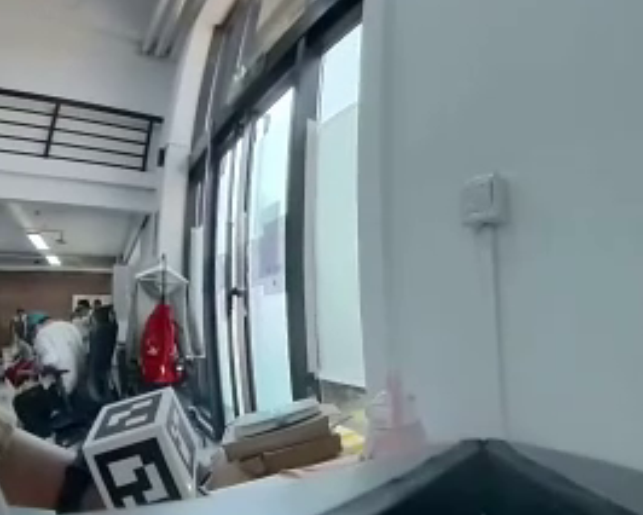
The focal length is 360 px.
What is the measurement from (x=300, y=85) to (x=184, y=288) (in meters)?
2.06

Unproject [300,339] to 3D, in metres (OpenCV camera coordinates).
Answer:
(-0.108, 0.393, 1.847)

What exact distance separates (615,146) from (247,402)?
8.139 ft

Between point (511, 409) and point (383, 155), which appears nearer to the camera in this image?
point (511, 409)

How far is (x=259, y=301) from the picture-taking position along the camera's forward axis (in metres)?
2.36

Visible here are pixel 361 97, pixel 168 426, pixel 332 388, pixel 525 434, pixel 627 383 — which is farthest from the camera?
pixel 332 388

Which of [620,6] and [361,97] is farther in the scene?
[361,97]

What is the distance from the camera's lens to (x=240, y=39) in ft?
11.65

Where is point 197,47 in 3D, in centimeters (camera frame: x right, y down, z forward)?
(-168.0, -248.3, 445.5)

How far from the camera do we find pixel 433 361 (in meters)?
0.71

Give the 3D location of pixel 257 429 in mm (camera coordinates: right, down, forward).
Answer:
(-178, 415, 919)

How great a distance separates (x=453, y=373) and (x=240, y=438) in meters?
0.55

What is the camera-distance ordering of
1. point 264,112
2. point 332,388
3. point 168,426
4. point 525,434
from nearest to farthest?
point 168,426 → point 525,434 → point 332,388 → point 264,112

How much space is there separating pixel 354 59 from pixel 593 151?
1.56 meters

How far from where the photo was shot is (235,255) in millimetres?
2659

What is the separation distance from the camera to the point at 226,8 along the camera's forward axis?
13.685 feet

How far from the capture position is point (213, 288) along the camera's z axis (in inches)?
127.74

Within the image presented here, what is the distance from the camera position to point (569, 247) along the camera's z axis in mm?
471

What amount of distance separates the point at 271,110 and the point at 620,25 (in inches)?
91.09

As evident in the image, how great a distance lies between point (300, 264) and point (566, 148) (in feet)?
4.94

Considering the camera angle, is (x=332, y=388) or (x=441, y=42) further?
(x=332, y=388)

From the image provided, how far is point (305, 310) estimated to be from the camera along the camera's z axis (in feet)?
6.05

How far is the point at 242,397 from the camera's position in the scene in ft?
8.14
